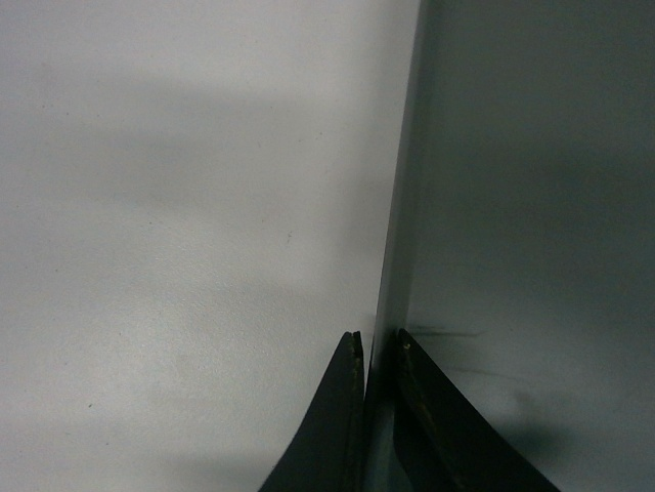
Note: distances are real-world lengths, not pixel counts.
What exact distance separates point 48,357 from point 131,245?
0.038 m

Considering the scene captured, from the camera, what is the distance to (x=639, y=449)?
0.100 meters

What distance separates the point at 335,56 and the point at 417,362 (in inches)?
3.75

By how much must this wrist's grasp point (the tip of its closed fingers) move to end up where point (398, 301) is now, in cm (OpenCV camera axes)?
(0.9, -1.1, 0.8)

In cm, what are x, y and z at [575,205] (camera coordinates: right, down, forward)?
(6.7, -1.4, 11.3)

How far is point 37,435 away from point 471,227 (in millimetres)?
130

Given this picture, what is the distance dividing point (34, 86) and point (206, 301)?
0.281 feet

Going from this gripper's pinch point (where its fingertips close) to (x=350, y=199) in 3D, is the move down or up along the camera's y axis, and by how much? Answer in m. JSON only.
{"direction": "up", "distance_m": 0.039}

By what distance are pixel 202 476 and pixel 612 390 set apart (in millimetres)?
107

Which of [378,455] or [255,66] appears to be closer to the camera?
[378,455]

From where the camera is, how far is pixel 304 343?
0.114 m

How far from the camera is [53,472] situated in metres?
0.111

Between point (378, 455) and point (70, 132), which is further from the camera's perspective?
point (70, 132)

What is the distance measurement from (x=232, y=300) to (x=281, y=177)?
38 millimetres

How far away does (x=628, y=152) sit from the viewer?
0.114 metres

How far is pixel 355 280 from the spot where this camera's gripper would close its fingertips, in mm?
22

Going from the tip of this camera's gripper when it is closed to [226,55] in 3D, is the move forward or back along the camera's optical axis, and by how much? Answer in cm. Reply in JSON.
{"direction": "forward", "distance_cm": 2.9}

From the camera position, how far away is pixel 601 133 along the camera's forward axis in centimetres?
11.6

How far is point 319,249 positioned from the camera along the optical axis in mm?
118

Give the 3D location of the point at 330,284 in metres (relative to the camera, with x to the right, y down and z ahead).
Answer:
(-0.001, 0.008, 0.116)

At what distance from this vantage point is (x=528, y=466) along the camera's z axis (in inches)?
2.42

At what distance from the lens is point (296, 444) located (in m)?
0.065

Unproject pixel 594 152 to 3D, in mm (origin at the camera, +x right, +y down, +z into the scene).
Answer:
(73, -29, 115)

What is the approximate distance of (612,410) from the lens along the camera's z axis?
0.102 m
